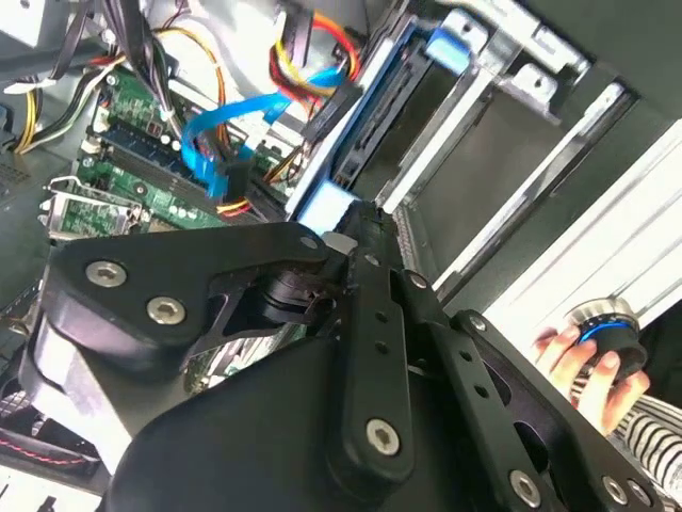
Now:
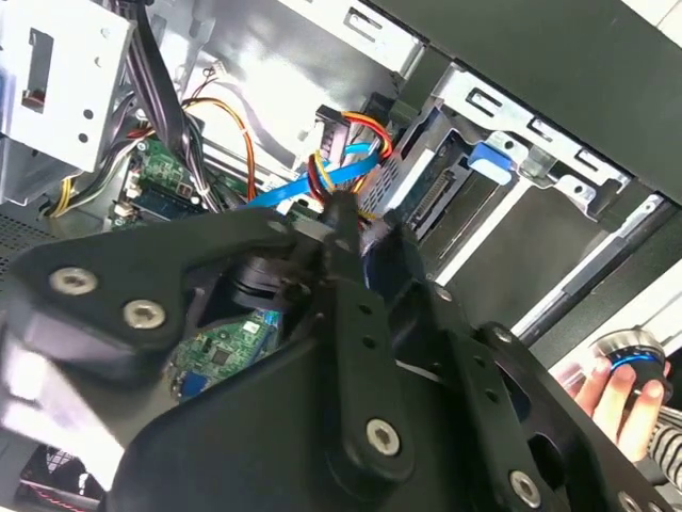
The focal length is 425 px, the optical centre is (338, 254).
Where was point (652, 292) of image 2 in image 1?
[627, 259]
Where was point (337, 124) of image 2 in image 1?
[299, 16]
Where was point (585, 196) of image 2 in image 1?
[545, 91]
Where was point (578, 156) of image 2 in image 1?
[535, 35]
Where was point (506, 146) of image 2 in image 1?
[464, 29]
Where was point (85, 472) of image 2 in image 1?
[40, 418]
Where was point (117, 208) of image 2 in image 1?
[84, 144]
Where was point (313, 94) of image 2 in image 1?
hidden
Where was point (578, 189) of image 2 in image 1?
[538, 83]
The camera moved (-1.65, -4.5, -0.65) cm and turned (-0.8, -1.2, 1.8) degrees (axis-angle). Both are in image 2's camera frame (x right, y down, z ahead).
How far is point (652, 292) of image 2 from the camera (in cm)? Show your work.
In image 1: (627, 259)
Lens distortion: small
Corrected for the turn = (627, 259) rotated by (0.8, 1.2, -1.8) degrees = (640, 244)
Shift in y = 244 - 292 = -48 px
Pixels from centre = 244 - 254 = -10 px
Depth = (focal length × move down - pixels from centre × move ahead) / shift = (425 × (-4.5) - (-10) × (-0.65)) / (-48) = (-1912.5 - 6.5) / (-48) = -1919 / (-48) = 40.0 cm
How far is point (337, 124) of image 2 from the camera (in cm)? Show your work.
In image 1: (299, 16)
Lens distortion: small
Corrected for the turn = (299, 16) rotated by (0.8, 1.2, -1.8) degrees = (300, 10)
Shift in y = 10 - 124 = -114 px
Pixels from centre = 10 - 254 = -244 px
Depth = (focal length × move down - pixels from centre × move ahead) / shift = (425 × (-4.5) - (-244) × (-0.65)) / (-114) = (-1912.5 - 158.6) / (-114) = -2071.1 / (-114) = 18.2 cm
